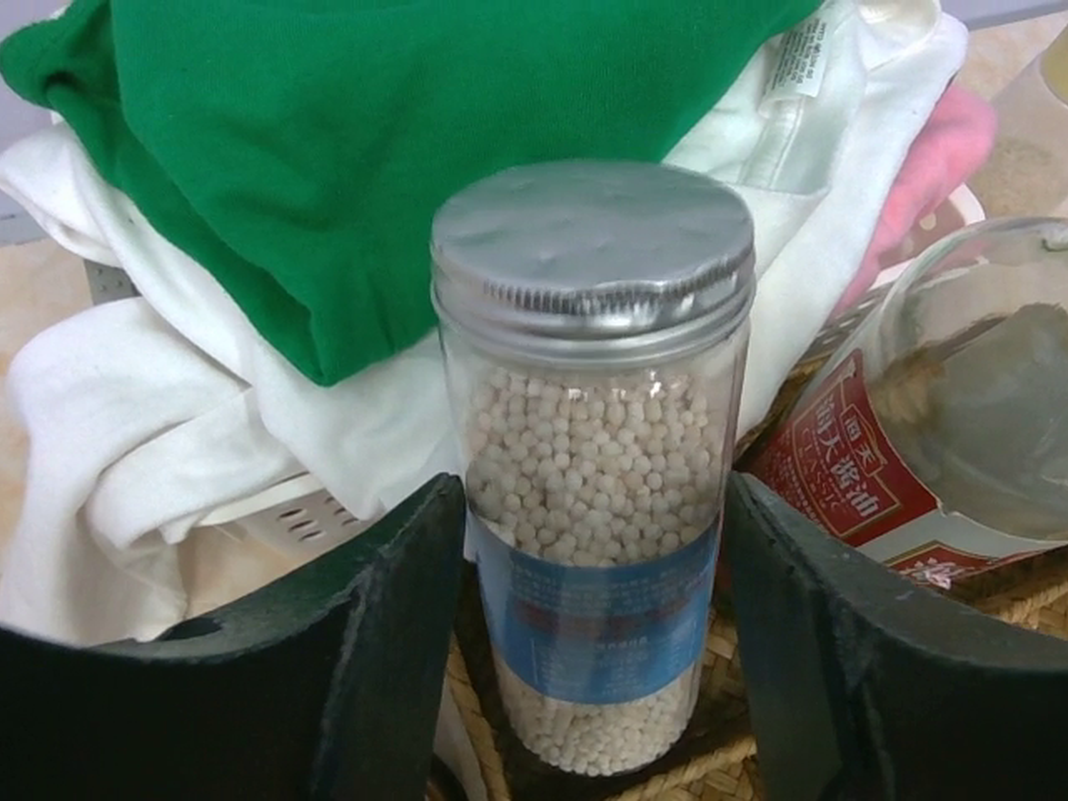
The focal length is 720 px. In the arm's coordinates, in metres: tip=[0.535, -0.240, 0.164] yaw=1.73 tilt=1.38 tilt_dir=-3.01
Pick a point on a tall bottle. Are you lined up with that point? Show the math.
Tall bottle: at (1000, 426)
Going straight down, the gripper lands at: (592, 494)
Gap right in the image ≈ 0.067 m
Gap up in the image ≈ 0.001 m
Image right, in the arm's axes = (cos(yaw), sin(yaw)) = (cos(1.73), sin(1.73)) = (-0.159, 0.987)
Image up, in the arm's axes = (-sin(yaw), cos(yaw)) = (-0.987, -0.159)
Move = gap right × image right + gap up × image up = 0.067 × (-0.159, 0.987) + 0.001 × (-0.987, -0.159) = (-0.012, 0.066) m
New position = tip + move = (0.535, -0.240) + (-0.012, 0.066) = (0.523, -0.174) m
Length of the move = √((-0.012)² + 0.066²) = 0.067 m
Lined up (within 0.02 m)? 0.067 ≥ 0.02, so no
